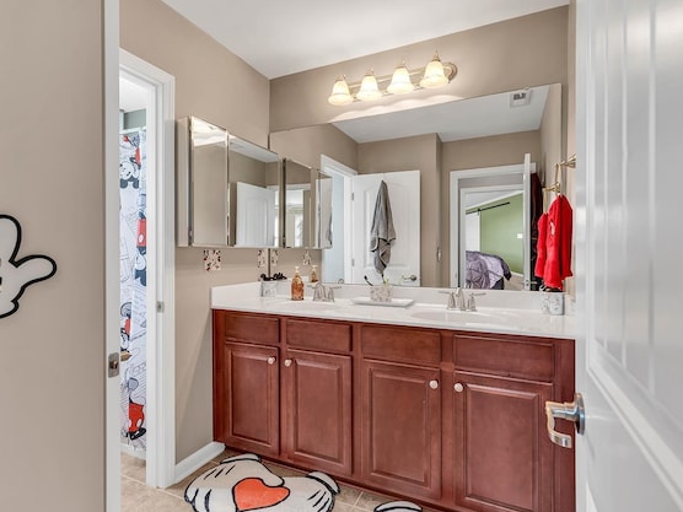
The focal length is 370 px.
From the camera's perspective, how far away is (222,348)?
7.34ft

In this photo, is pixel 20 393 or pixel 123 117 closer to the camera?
pixel 20 393

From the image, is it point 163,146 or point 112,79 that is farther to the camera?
point 163,146

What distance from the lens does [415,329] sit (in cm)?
174

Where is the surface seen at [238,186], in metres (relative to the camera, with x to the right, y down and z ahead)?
(-0.65, -0.44, 2.35)

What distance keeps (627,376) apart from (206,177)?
207 centimetres

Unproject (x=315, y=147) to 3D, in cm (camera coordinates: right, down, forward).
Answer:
(-19, -77, 264)

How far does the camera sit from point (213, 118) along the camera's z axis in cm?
226

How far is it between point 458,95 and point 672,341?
218 centimetres

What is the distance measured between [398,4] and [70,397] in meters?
2.22

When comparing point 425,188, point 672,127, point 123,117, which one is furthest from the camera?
point 123,117

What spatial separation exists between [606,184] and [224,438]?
91.7 inches

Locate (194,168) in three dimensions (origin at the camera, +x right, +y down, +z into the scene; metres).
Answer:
(-0.81, -0.48, 2.02)

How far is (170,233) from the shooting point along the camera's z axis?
1965 mm

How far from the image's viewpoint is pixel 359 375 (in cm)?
185

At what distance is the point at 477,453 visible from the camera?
63.5 inches

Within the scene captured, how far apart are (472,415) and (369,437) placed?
0.52m

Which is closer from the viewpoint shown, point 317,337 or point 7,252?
point 7,252

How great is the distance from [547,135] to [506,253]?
2.18 feet

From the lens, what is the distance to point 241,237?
2324mm

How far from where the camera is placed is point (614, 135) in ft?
1.71

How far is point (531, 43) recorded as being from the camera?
6.74ft

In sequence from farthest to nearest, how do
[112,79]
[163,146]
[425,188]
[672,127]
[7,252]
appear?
[425,188]
[163,146]
[112,79]
[7,252]
[672,127]
